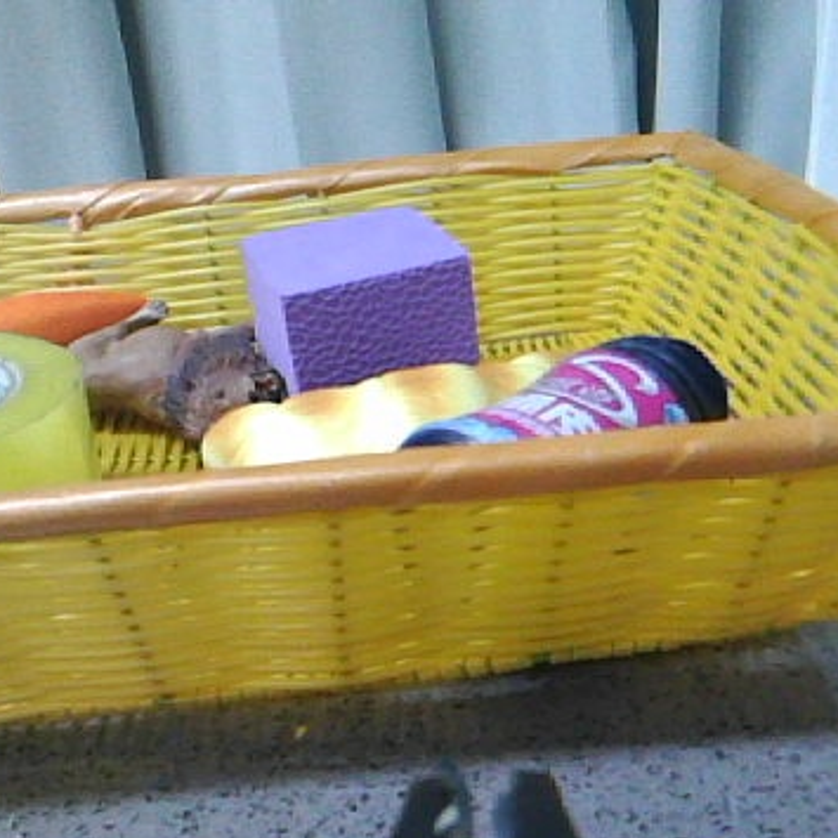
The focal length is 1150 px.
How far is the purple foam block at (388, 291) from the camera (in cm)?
36.2
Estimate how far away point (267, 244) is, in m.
0.367
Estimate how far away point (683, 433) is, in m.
0.197
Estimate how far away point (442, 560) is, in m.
0.219
